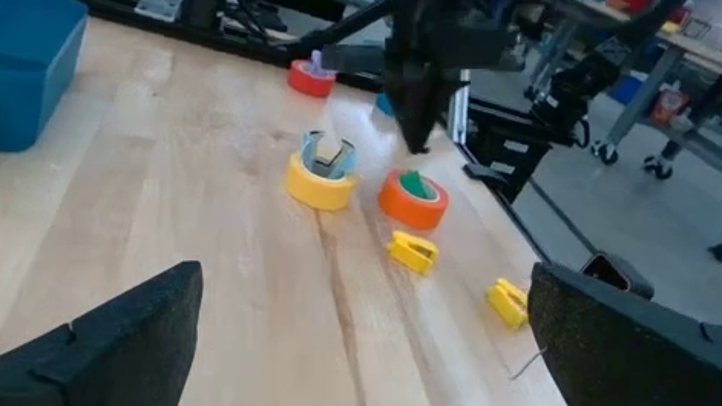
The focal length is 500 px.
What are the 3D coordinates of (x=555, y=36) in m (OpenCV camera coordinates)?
(1.565, -1.355, 4.125)

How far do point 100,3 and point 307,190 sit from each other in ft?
1.40

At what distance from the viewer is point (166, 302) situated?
0.275ft

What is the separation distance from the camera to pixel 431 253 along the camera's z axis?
40.7cm

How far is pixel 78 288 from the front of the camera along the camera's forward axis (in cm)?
26.5

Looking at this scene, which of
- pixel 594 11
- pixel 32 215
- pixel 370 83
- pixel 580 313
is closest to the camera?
pixel 580 313

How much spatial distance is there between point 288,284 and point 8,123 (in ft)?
0.73

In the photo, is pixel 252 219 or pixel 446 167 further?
pixel 446 167

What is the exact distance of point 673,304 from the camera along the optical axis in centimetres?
235.8

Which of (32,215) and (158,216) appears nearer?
(32,215)

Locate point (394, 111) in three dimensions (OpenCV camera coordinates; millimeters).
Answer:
(30, -85, 463)

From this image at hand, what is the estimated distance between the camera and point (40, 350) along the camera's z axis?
0.06 metres

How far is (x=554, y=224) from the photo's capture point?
2630mm

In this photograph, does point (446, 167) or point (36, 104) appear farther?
point (446, 167)

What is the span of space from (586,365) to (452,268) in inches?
13.47

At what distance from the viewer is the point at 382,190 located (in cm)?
46.9

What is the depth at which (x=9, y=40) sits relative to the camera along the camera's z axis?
434mm

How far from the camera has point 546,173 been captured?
10.571 feet

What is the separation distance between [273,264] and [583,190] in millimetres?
3201

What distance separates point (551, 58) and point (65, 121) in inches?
171.14

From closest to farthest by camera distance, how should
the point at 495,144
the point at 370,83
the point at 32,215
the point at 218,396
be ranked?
the point at 218,396
the point at 32,215
the point at 370,83
the point at 495,144

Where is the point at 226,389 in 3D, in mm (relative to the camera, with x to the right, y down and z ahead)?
(-70, 96, 251)

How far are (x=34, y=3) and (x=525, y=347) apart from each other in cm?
51.2
